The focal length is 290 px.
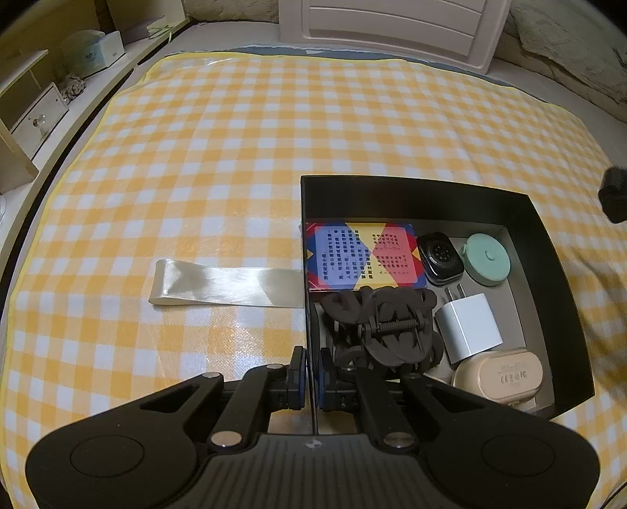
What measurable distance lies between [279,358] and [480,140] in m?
0.382

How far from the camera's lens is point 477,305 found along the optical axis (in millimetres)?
193

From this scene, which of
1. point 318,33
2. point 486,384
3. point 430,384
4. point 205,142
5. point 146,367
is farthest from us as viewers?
point 318,33

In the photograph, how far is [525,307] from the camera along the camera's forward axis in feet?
0.697

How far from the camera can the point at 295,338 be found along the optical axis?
0.202 metres

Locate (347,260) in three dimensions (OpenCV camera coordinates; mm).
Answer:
(25, -17, 213)

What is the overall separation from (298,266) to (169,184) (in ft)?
0.523

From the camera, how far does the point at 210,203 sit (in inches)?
9.80

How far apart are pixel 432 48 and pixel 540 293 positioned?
25.31 inches

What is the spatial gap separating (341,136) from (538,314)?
277 millimetres

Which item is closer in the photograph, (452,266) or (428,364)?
(428,364)

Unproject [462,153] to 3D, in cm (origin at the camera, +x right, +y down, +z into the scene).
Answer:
(18.5, -16.3, 30.6)

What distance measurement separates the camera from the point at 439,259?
22.8 centimetres

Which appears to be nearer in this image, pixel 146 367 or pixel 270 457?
pixel 270 457

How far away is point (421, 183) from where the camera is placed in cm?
19.3

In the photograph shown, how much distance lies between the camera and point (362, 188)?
7.77 inches

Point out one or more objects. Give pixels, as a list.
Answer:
- box wall [305, 248]

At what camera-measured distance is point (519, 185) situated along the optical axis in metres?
0.288
